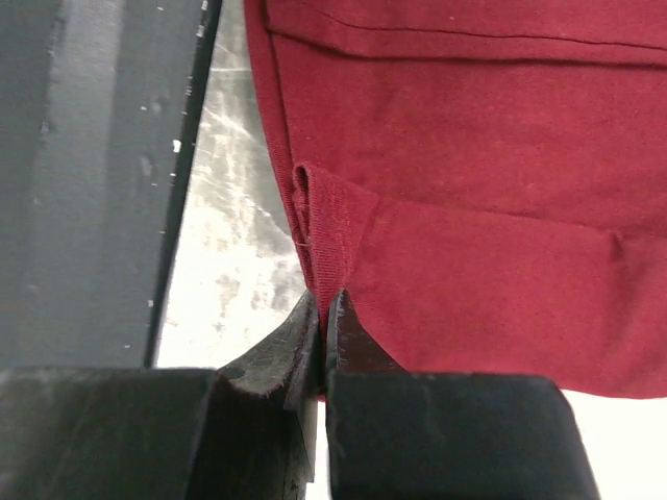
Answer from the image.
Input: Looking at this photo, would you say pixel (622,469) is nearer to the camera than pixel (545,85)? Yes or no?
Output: No.
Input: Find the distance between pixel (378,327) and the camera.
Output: ~0.20 m.
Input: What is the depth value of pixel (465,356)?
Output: ~0.20 m.
